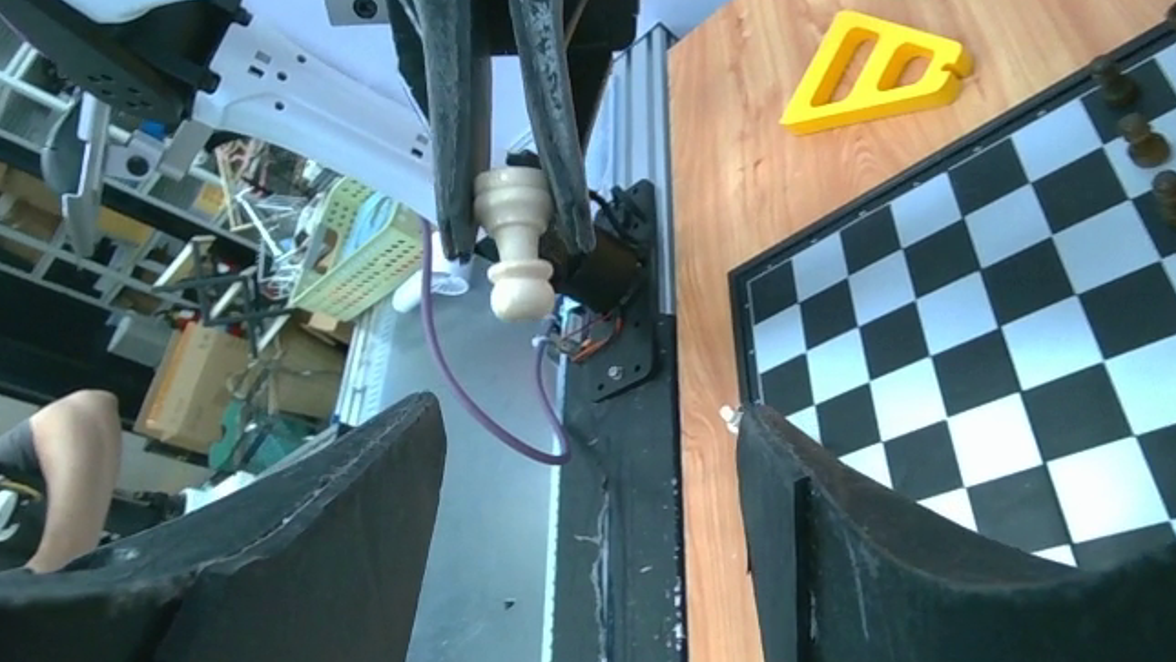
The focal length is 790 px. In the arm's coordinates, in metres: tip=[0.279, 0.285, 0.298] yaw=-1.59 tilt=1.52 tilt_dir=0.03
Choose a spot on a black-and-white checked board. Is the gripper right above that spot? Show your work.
Black-and-white checked board: pixel (978, 332)
Going straight down, the gripper lands at: (1068, 649)
Error right in the image ≈ 0.004 m
Error up in the image ≈ 0.147 m
Image right, in the arm's axes = (cos(yaw), sin(yaw)) = (cos(-1.59), sin(-1.59)) = (-0.019, -1.000)
Image up, in the arm's axes = (-sin(yaw), cos(yaw)) = (1.000, -0.019)
Move = error right × image right + error up × image up = 0.004 × (-0.019, -1.000) + 0.147 × (1.000, -0.019) = (0.147, -0.007) m
New position = tip + move = (0.279, 0.285) + (0.147, -0.007) = (0.426, 0.278) m
Distance to move = √(0.147² + (-0.007)²) = 0.147 m
Lined up (within 0.02 m)? 0.147 ≥ 0.02, so no
